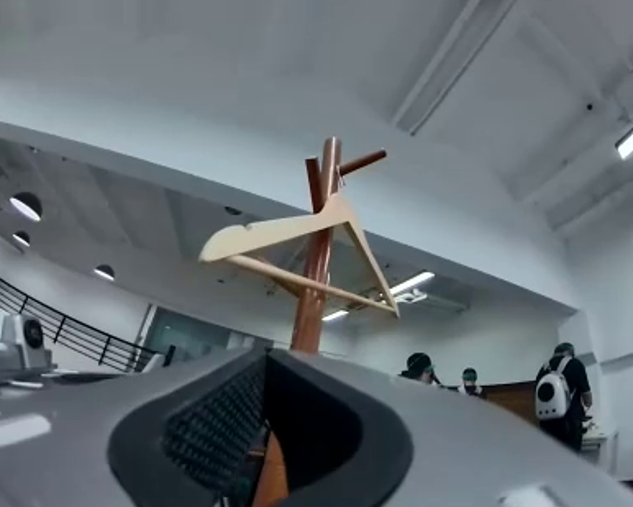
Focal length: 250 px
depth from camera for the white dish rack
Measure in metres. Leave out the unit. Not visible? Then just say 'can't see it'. can't see it
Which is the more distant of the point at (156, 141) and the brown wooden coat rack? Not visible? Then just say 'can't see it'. point at (156, 141)
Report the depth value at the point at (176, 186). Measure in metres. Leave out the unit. 1.25
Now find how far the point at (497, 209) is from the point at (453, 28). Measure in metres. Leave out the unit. 1.63
